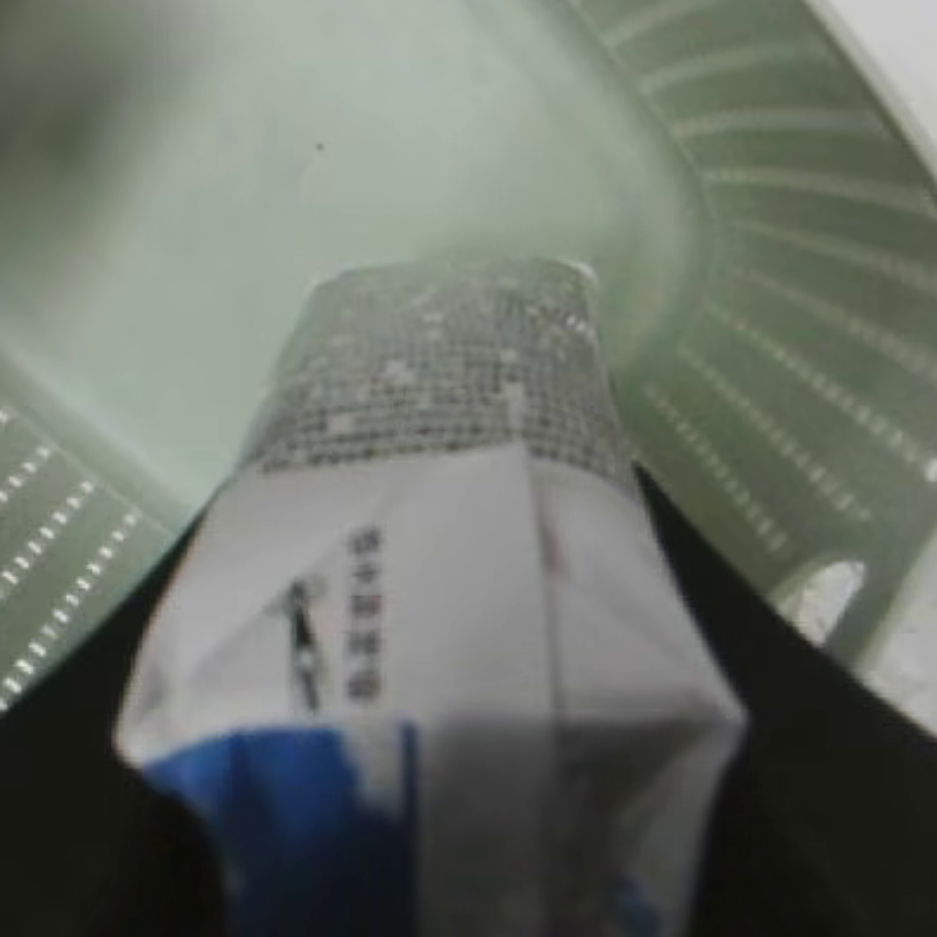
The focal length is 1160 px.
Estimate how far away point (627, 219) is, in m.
0.28
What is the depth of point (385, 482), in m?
0.08
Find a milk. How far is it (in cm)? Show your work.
Pixel: (447, 582)
Edge pixels: (164, 597), (681, 597)
Apparent size = 681 - 164 = 517 px
Physical size ≈ 3.5 cm
Distance from the camera = focal length · physical size / apparent size = 1160 · 3.5 / 517 = 7.9 cm
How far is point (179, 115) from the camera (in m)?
0.28
